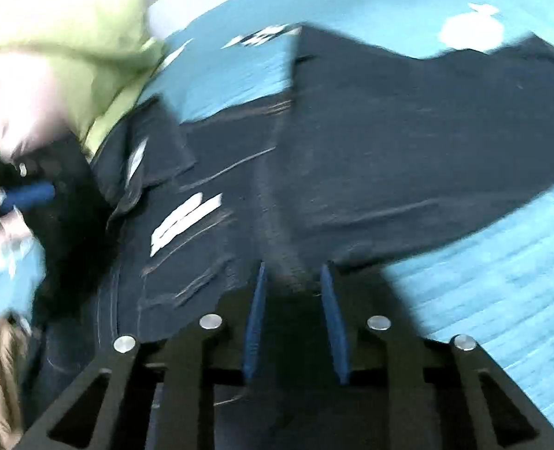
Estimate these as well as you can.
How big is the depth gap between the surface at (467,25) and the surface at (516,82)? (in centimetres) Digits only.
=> 5.7
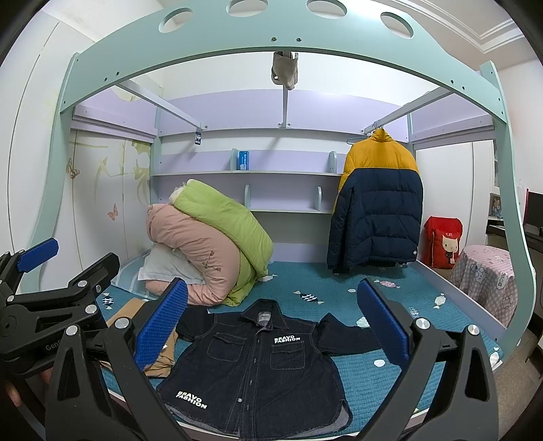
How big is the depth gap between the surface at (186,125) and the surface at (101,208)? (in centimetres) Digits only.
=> 43.4
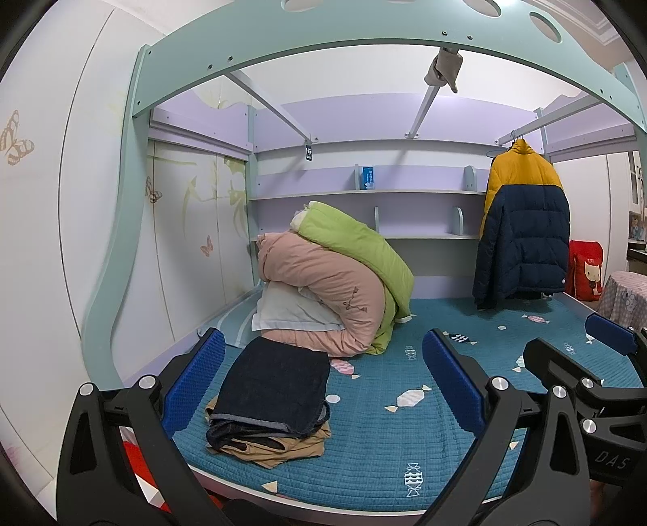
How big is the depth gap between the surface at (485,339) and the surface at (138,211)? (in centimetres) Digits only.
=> 22.6
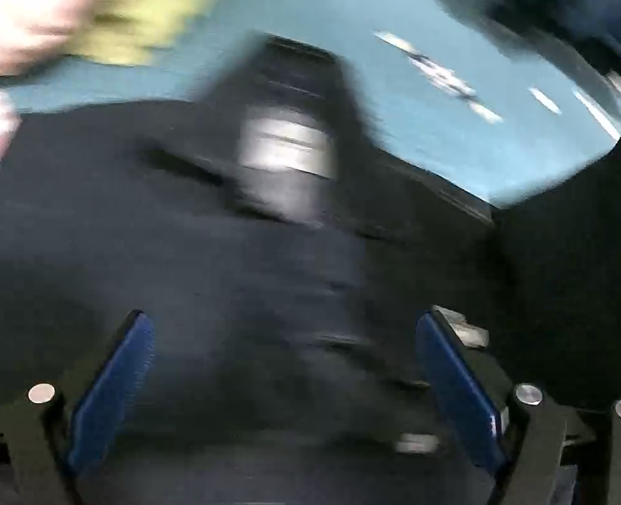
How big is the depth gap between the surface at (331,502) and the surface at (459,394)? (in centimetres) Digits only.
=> 9.3
